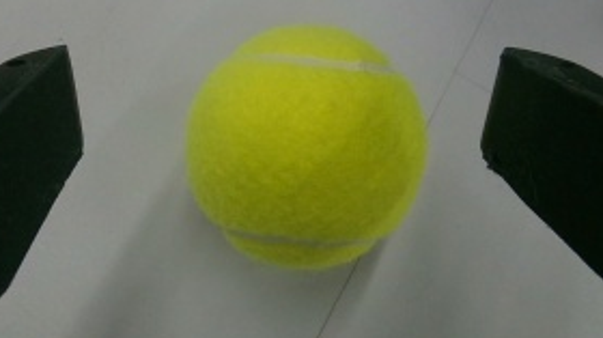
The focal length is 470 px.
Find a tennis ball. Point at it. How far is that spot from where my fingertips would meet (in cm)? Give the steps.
Where the fingertips would meet: at (272, 89), depth ≈ 10.8 cm
Tennis ball: at (306, 141), depth ≈ 10.1 cm
Ahead = object depth - fingertip depth = 10.1 - 10.8 = -0.7 cm
Right of the fingertips ≈ 0.7 cm
Down from the fingertips ≈ 1.1 cm
Total distance = sqrt(ahead^2 + right^2 + down^2) = sqrt((-0.7)^2 + 0.7^2 + 1.1^2) = 1.5 cm
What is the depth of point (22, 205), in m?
0.076
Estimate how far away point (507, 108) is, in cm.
8.9
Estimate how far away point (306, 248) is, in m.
0.110
